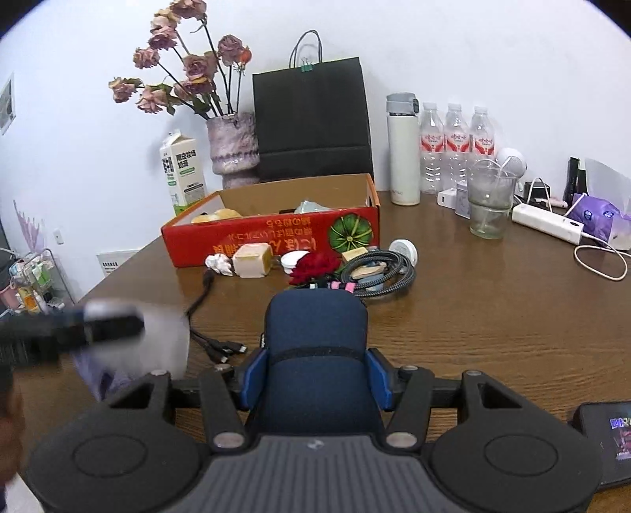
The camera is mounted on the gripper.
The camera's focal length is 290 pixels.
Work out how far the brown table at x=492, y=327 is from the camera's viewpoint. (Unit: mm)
245 mm
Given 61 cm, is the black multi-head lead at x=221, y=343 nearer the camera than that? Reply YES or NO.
YES
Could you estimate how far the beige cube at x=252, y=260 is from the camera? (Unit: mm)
366 mm
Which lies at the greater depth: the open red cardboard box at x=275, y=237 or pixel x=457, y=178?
Pixel x=457, y=178
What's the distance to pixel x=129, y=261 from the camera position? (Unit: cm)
50.8 cm
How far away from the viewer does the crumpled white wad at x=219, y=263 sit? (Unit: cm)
38.7 cm
